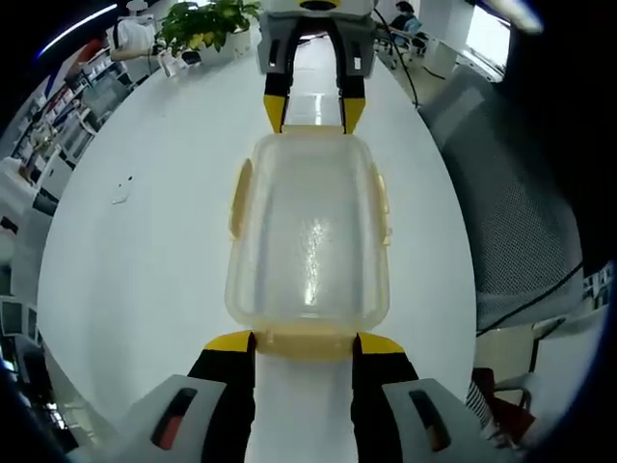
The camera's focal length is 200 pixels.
**Guess how far the yellow end latch @ x=305, y=341 is from the lens. (Unit: inches) A rough figure will do. Just the number.**
4

**For the log: distance between the yellow end latch @ x=305, y=341 and the white table @ x=145, y=250? (Unit: inches) A rough figure will do. Just the number.**
10

**whether the white table @ x=145, y=250 is farther from the viewer than the surface at x=335, y=105**
No.

**How far does the surface at x=452, y=371 lie from the point of view of this shot? (Unit: inches) A rough figure will do. Just the number.**
6

**distance the surface at x=441, y=127 and the surface at x=140, y=164
(Unit: inches) A rough figure will do. Just the number.**
25

**Depth estimate for the surface at x=393, y=97, please. (Unit: inches) A rough figure will do. Just the number.**
13

